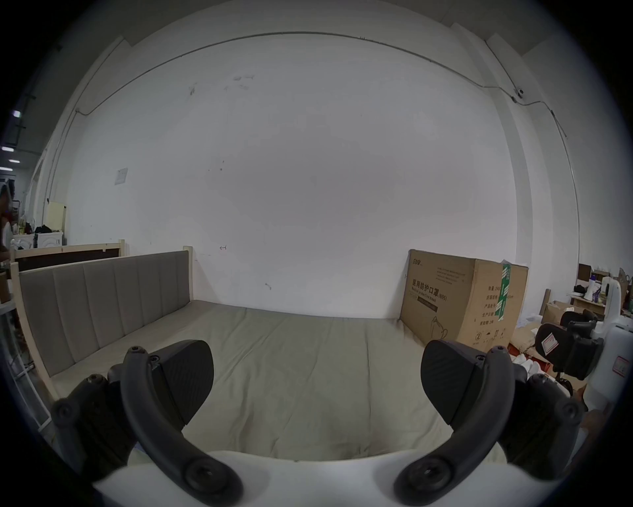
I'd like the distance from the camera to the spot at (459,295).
65.9 centimeters.

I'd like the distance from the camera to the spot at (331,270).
119.1 centimeters.

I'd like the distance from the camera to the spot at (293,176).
113.8 centimeters.

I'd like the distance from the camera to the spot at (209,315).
96.4 centimeters.

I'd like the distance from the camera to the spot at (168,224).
113.5 centimeters.

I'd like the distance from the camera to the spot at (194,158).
110.0 centimeters.

